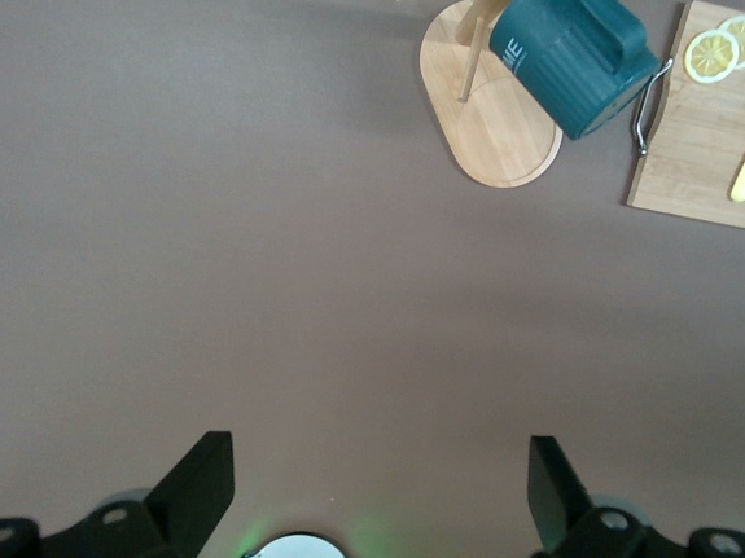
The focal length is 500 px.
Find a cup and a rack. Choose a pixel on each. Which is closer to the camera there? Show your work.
Cup: pixel (572, 48), depth ~ 33.0 cm
Rack: pixel (494, 135), depth ~ 59.7 cm
Compare the depths: 33.0 < 59.7
Closer to the camera: cup
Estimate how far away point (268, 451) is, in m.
0.704
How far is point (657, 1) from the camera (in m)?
0.577
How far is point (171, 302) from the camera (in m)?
0.640
